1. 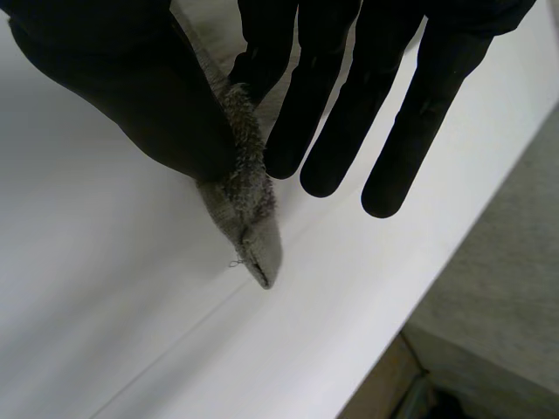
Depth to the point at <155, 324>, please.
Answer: About 0.180m from the camera.
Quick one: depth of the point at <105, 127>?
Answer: 0.169m.
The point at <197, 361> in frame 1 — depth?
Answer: It's about 0.192m away.
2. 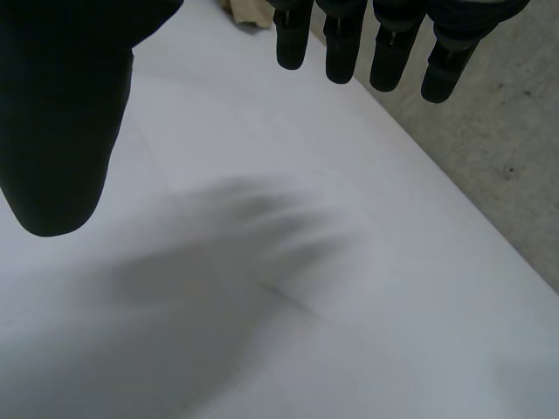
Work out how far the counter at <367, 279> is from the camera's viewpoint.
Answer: Around 0.258m.
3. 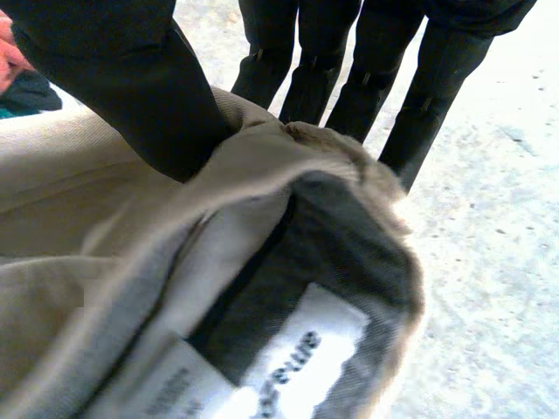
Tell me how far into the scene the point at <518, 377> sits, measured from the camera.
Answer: 0.530m from the camera.
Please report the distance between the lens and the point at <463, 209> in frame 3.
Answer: Depth: 0.564m.
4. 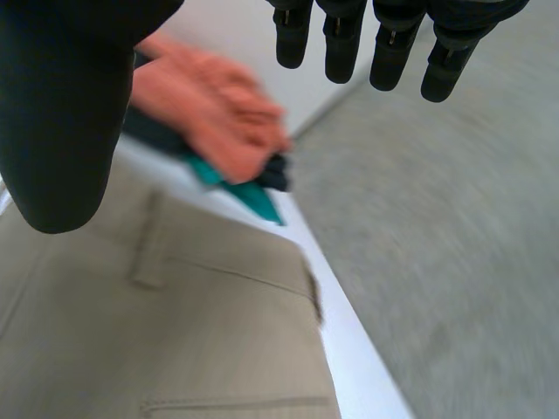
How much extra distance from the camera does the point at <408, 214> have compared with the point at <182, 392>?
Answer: Close to 0.440m.
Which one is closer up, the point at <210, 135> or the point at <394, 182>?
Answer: The point at <210, 135> is the nearer one.
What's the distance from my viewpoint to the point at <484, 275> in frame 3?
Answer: Around 0.550m.
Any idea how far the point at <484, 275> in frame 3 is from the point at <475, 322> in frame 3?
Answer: Around 0.078m, point to point.
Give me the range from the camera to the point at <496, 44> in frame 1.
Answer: Maybe 0.421m.
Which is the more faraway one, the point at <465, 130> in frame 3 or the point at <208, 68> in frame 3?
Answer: The point at <208, 68> in frame 3, I'd say.
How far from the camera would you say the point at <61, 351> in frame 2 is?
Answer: Around 0.127m.
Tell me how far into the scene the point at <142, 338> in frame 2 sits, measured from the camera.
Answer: Roughly 0.145m.
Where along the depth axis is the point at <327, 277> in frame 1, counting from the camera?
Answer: Around 0.246m.
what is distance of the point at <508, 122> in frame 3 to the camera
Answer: Somewhere near 0.546m.
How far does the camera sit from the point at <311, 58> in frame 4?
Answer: I'd estimate 0.794m.
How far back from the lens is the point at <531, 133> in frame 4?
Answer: About 0.599m from the camera.
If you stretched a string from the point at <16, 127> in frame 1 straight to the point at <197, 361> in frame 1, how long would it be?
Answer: 0.147m or so.
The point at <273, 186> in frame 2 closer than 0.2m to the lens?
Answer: Nope.
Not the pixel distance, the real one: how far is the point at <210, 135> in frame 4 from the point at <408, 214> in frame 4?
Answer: That's roughly 0.424m.
